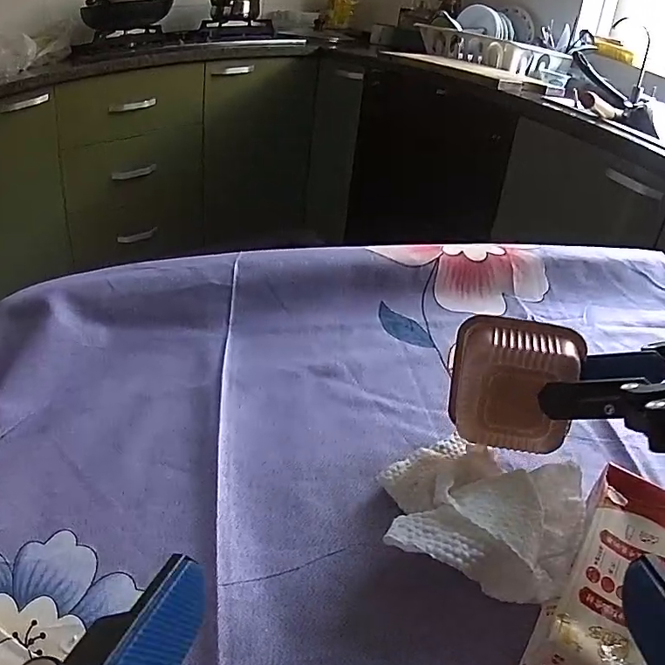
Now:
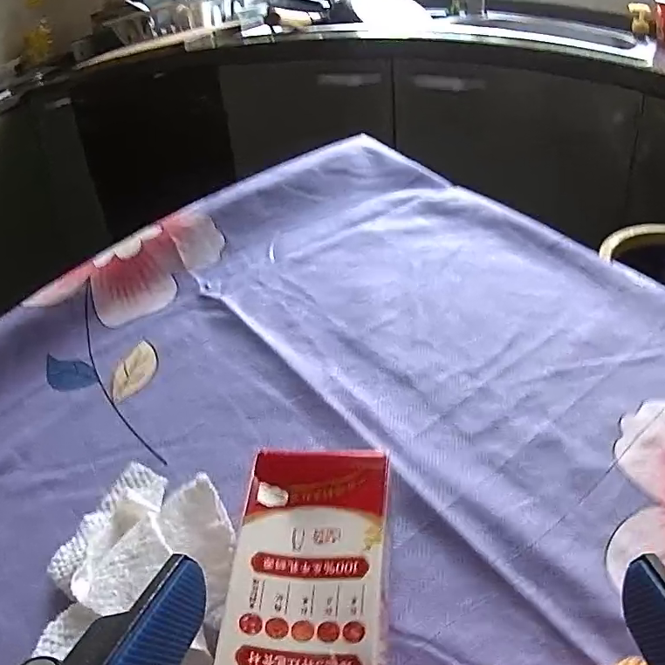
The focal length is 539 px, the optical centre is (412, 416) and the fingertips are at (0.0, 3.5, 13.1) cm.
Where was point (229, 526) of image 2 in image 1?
[583, 504]
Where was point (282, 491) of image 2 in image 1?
[623, 497]
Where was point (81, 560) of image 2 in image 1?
[423, 481]
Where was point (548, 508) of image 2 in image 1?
out of view
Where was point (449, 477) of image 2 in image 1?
out of view
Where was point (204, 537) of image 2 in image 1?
[563, 505]
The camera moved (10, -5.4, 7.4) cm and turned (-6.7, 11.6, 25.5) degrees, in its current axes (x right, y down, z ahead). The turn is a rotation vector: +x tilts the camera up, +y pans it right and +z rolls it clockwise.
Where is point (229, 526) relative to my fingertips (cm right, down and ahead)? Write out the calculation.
In image 1: (583, 504)
Lens distortion: too large to triangulate
Estimated depth ≈ 18.2 cm
Right of the camera ≈ -6.6 cm
Down from the camera ≈ 3.9 cm
Offset = (right, down, depth) − fingertips = (-6.6, 3.9, 18.2) − (0.0, 3.5, 13.1) = (-6.6, 0.4, 5.1) cm
If I closed now, would that point be between the fingertips? no
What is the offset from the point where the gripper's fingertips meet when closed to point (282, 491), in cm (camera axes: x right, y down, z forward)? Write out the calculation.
In image 1: (623, 497)
Lens distortion: too large to triangulate
Estimated depth ≈ 19.0 cm
Right of the camera = (x − centre x) × depth / focal length = (282 − 412) × 19.0 / 539 = -4.6 cm
Down from the camera = (y − centre y) × depth / focal length = (491 − 416) × 19.0 / 539 = 2.6 cm
Offset = (right, down, depth) − fingertips = (-4.6, 2.6, 19.0) − (0.0, 3.5, 13.1) = (-4.6, -0.9, 5.9) cm
If I closed now, would that point be between the fingertips? no
